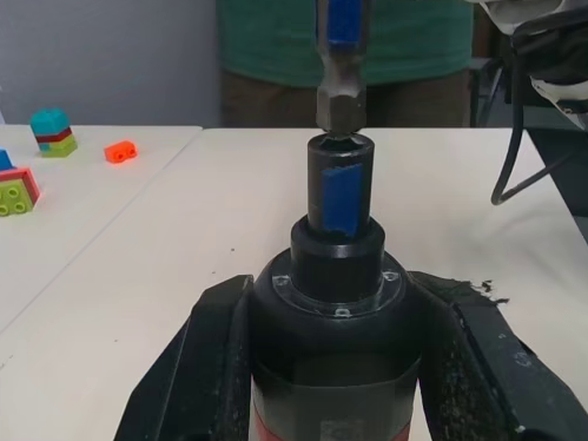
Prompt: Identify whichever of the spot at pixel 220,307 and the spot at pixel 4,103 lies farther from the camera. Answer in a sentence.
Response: Given the spot at pixel 220,307 and the spot at pixel 4,103, the farther one from the lens is the spot at pixel 4,103.

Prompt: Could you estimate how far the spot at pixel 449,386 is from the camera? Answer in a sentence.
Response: The camera depth at the spot at pixel 449,386 is 7.2 centimeters.

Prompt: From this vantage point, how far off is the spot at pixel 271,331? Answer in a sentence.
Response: The range from the camera to the spot at pixel 271,331 is 7.8 centimeters.

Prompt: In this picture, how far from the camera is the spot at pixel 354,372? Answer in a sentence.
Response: The camera sees the spot at pixel 354,372 at a depth of 7.5 centimeters.

